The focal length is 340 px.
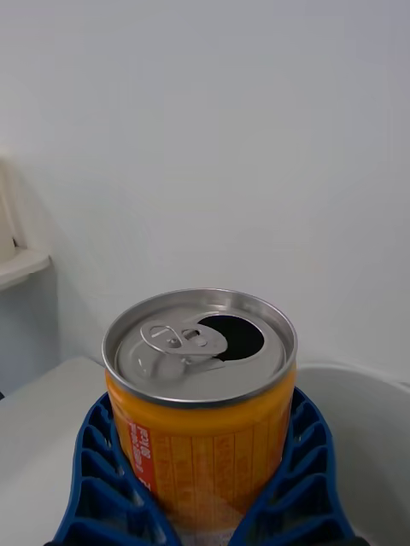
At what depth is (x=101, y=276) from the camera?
2.097 feet

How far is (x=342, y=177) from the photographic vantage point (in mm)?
293

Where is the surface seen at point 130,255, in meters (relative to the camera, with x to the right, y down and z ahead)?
(-0.116, -0.033, 0.551)

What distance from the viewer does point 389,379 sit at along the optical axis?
12.77 inches

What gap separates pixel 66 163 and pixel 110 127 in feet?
0.494

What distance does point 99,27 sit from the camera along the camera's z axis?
413 mm

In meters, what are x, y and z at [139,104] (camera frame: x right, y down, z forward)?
(-0.077, -0.213, 0.415)

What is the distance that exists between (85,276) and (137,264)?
184 millimetres

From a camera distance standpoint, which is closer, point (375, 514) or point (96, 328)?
point (375, 514)

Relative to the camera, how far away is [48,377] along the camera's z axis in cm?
77.5

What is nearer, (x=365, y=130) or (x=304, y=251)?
(x=365, y=130)

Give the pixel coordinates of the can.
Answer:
[201,401]

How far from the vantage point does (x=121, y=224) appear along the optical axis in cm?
53.4

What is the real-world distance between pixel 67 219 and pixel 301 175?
48.1cm

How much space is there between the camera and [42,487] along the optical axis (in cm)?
52.6

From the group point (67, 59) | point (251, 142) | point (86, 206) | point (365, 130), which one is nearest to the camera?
point (365, 130)

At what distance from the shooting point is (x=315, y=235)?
1.084 feet

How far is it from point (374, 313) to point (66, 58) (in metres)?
0.526
